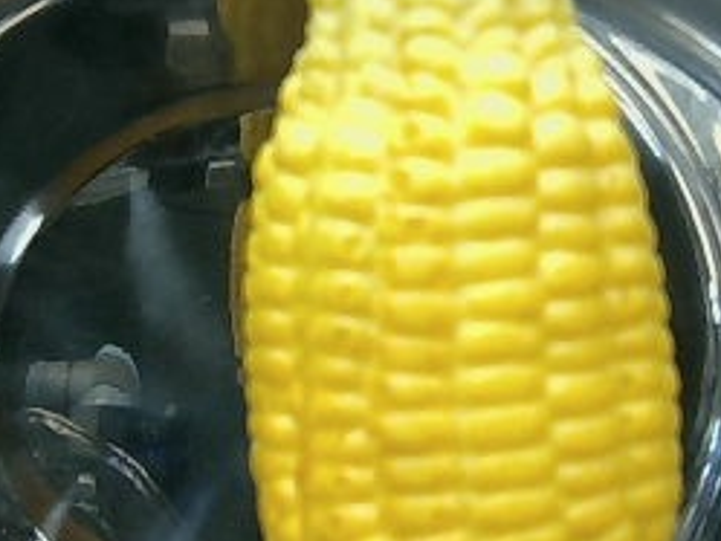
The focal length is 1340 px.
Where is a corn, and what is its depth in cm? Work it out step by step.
Position in the image: (456, 339)
Endpoints: (241, 329), (665, 299)
Size in the image = √((665 − 241)² + (329 − 299)²) = 425 px
Real size ≈ 4.2 cm
Distance from the camera = focal length × real size ÷ size in the image = 1340 × 4.2 ÷ 425 = 13.2 cm
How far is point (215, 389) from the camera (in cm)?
29.4
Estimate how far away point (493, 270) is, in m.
0.12
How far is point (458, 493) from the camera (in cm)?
12.2
